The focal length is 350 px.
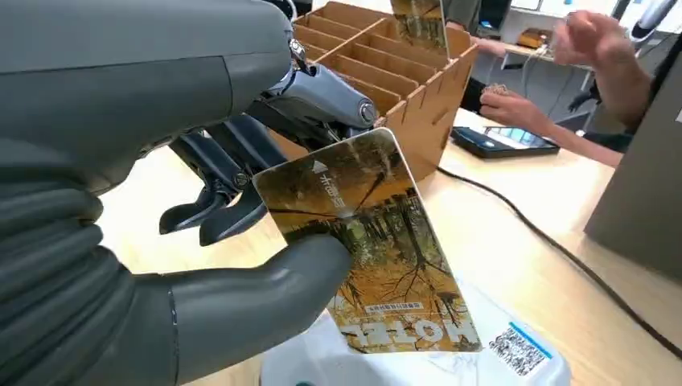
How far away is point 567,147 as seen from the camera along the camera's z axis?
0.537m
